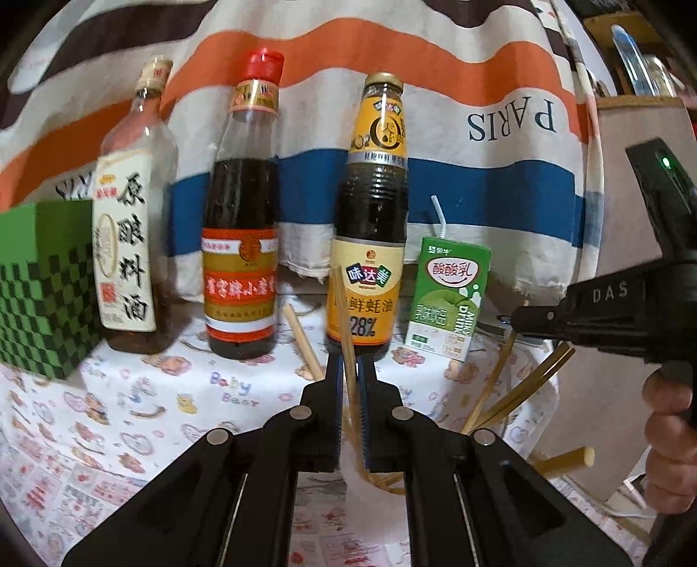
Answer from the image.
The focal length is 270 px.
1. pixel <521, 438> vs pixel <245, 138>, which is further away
Pixel <521, 438> is deeper.
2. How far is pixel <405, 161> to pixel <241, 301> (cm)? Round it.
About 17 centimeters.
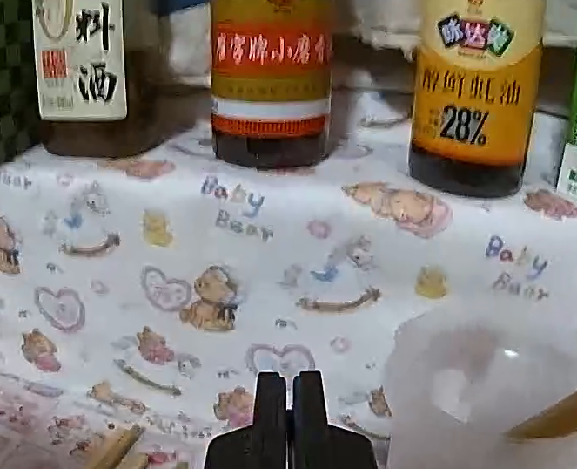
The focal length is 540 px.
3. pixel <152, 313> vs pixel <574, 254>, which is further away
Pixel <152, 313> is deeper.
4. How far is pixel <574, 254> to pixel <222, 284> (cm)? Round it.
About 17 centimeters.
